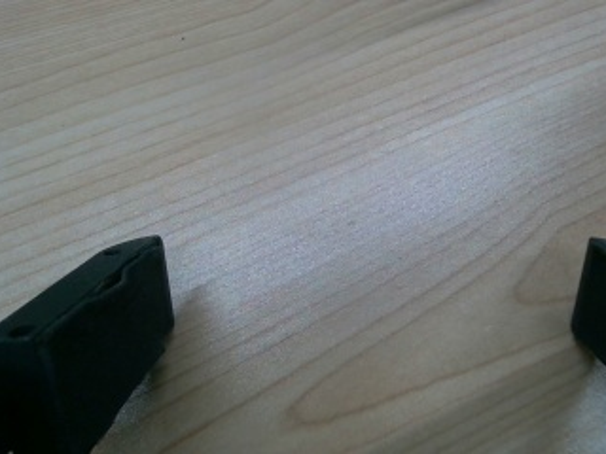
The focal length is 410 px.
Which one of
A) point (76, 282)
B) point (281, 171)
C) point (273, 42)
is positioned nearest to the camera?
point (76, 282)

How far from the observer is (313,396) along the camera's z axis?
9.1 cm

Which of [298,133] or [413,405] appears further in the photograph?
[298,133]

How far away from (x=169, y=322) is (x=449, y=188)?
0.081 metres

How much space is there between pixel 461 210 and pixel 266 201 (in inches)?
2.09

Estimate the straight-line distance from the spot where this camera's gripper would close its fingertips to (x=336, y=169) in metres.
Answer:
0.025

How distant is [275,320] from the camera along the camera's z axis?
0.326 ft

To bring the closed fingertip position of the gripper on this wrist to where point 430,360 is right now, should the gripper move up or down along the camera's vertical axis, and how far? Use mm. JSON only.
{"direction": "down", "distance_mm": 24}

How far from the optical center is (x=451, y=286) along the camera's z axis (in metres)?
0.100

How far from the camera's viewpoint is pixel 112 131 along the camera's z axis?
0.412ft

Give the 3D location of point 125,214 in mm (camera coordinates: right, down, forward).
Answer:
(-48, -3, 114)

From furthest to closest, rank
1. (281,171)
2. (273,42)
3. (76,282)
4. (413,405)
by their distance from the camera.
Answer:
1. (273,42)
2. (281,171)
3. (413,405)
4. (76,282)

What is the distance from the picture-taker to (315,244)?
0.107 meters

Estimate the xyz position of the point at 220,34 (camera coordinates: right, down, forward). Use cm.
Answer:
(-2.8, -6.6, 14.2)

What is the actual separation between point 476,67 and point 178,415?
132 mm

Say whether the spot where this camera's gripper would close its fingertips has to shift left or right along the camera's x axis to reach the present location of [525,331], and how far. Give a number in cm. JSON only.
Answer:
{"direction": "right", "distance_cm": 3.6}

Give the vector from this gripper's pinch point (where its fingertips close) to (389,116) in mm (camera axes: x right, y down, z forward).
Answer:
(9, -40, 12)

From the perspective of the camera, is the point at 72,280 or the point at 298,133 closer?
the point at 72,280

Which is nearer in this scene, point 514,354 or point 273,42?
point 514,354

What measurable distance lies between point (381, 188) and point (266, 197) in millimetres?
32

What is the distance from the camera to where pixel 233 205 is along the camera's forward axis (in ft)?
0.371

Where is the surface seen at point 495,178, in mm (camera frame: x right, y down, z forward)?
(54, -14, 113)

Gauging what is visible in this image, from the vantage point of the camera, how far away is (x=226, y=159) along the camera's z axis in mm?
119

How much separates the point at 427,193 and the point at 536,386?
0.177 feet

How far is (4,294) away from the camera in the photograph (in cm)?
10.6

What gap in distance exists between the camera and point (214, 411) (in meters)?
0.091

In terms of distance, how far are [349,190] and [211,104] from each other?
0.052 meters
